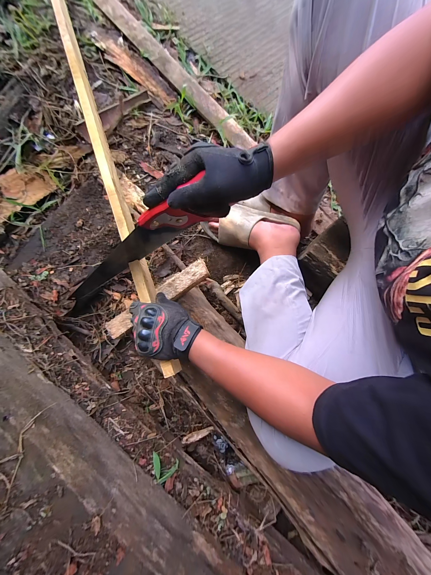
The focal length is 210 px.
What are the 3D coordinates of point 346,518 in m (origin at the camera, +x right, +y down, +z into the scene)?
(0.270, 0.477, 0.436)

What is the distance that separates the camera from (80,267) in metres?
0.635

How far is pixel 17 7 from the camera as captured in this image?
2.391 feet

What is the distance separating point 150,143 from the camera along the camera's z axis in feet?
2.339

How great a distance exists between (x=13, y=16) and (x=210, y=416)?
141.5 cm

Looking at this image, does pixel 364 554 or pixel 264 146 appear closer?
pixel 264 146

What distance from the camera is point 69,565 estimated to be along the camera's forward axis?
31.9 cm

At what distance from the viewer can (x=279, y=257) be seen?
1.681ft

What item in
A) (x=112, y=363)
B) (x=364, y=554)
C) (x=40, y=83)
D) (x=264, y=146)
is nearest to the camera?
(x=264, y=146)

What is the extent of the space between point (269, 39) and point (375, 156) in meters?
0.845

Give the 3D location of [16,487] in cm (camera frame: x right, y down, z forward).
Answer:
(-31.6, 31.7, 33.5)

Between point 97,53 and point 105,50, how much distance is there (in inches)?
1.33

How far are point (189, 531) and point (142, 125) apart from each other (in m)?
1.079

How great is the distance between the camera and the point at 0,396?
0.363 metres

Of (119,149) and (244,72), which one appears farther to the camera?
(244,72)

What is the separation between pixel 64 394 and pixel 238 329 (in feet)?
1.483

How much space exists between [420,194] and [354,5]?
10.50 inches

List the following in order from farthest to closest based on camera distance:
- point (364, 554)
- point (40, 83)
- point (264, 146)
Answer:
point (40, 83) → point (364, 554) → point (264, 146)

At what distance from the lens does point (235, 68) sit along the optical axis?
2.500 ft

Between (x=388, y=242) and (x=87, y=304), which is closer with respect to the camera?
(x=388, y=242)

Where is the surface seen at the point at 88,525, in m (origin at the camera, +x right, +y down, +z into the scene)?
(-0.199, 0.373, 0.331)

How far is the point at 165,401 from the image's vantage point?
24.90 inches

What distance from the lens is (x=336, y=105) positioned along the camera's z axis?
263 mm
